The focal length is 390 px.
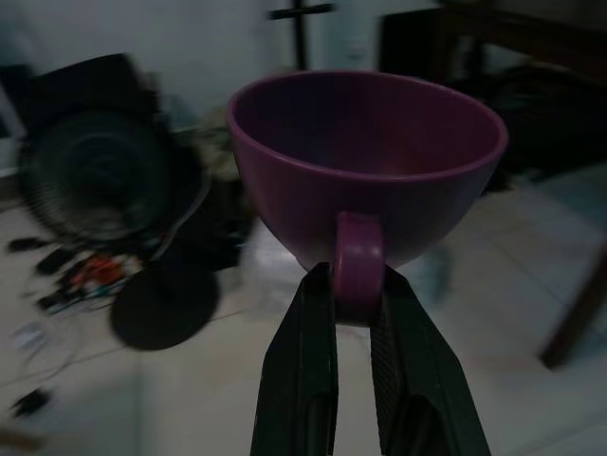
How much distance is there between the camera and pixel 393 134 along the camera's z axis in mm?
162

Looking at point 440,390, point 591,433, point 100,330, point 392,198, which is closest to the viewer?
point 440,390

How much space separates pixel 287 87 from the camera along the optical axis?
0.154m

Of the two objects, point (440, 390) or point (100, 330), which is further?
point (100, 330)

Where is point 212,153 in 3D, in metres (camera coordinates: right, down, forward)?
(-0.229, -0.175, 0.972)

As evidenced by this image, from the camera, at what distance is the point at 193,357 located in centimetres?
95.0

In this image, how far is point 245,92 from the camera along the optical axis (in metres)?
0.136

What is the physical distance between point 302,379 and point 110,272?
125.7 cm

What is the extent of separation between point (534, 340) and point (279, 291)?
2.041 ft

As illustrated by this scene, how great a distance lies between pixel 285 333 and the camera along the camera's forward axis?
0.081 metres

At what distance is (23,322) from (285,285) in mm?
791

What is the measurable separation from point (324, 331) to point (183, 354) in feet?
3.215

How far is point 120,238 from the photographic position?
863mm

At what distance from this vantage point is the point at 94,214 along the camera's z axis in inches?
32.84

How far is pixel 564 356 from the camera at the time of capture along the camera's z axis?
0.841 metres

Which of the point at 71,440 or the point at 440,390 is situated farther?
the point at 71,440

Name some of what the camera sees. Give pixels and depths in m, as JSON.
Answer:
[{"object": "purple cup", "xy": [365, 161], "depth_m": 0.172}]

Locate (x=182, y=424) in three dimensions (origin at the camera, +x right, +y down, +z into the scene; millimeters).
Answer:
(-263, 436, 833)
